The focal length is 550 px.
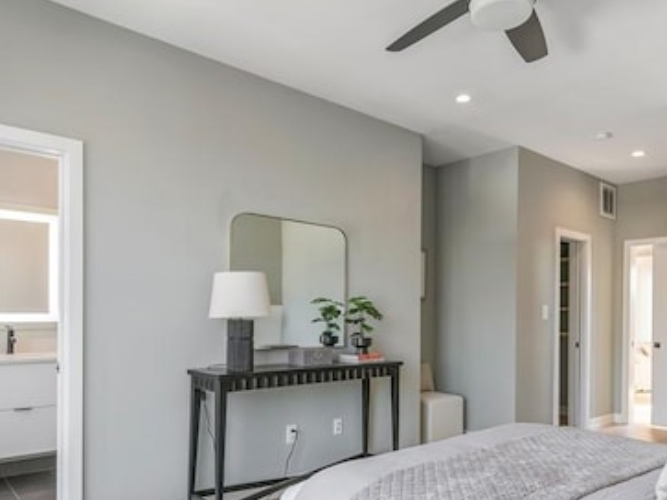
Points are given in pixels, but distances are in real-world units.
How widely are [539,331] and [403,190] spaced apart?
1915 millimetres

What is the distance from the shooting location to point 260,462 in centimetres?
339

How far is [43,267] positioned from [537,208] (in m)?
4.28

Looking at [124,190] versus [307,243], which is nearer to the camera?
[124,190]

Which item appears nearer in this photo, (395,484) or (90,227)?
(395,484)

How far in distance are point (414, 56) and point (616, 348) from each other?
4.29m

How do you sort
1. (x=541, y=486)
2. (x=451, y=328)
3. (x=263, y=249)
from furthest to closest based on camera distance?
1. (x=451, y=328)
2. (x=263, y=249)
3. (x=541, y=486)

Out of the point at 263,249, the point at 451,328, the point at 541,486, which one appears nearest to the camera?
the point at 541,486

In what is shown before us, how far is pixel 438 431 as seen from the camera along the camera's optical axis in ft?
14.8

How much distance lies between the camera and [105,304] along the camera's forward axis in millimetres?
2916

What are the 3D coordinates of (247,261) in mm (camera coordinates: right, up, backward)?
(-526, -83, -3449)

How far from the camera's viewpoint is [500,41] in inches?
119

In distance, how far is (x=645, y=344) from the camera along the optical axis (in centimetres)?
722

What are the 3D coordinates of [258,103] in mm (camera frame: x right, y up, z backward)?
(-466, 909, -3621)

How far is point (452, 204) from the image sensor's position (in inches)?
212

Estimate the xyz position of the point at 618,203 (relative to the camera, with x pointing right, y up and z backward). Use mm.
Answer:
(3157, 509, -6006)

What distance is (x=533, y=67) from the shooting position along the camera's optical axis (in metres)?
3.34

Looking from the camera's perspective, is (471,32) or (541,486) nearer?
(541,486)

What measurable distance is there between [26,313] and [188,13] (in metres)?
2.84

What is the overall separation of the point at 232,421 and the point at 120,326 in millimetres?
891

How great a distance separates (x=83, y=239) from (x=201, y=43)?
1.27 m

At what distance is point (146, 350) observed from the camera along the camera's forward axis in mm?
3026

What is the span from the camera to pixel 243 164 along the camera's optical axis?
3508 millimetres
